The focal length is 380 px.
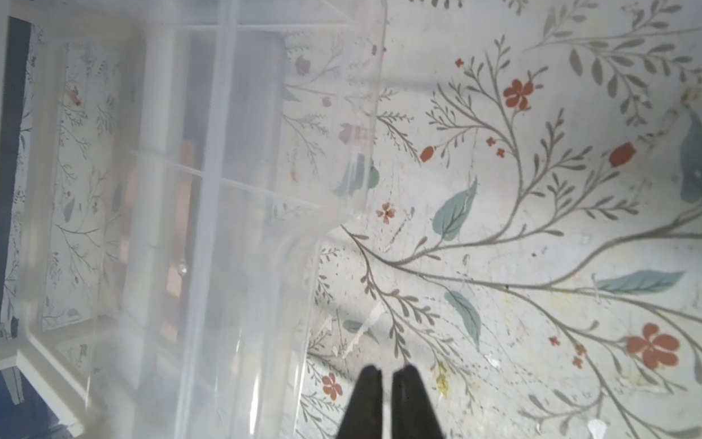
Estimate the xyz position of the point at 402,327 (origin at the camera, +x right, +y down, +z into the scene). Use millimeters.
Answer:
(28, 51, 204)

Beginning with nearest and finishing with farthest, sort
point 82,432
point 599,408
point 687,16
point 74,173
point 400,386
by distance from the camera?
point 400,386 < point 687,16 < point 599,408 < point 82,432 < point 74,173

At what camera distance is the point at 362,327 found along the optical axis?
0.220 m

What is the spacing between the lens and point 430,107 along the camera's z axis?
186 millimetres

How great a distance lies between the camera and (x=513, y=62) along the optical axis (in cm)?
15.9

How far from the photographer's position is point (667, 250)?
13.2 cm

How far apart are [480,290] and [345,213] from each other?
0.086 meters

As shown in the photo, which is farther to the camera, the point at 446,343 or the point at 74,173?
the point at 74,173

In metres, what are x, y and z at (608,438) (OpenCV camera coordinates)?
(0.102, 0.080, 0.150)

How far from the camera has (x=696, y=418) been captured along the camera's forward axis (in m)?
0.132

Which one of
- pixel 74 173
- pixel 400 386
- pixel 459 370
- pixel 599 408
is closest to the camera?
pixel 400 386

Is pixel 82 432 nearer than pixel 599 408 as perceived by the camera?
No

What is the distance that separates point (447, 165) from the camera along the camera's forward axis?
18.3cm

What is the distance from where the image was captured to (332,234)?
0.753 feet

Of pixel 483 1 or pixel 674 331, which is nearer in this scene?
pixel 674 331

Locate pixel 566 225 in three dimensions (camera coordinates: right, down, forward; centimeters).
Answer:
(9.1, 0.2, 15.2)

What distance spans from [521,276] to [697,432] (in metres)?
0.075

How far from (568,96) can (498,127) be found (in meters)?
0.032

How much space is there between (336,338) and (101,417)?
0.464ft

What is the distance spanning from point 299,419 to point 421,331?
0.104 meters

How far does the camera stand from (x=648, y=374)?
5.49 inches

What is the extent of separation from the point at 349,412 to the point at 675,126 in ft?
0.478

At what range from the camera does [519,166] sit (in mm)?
162
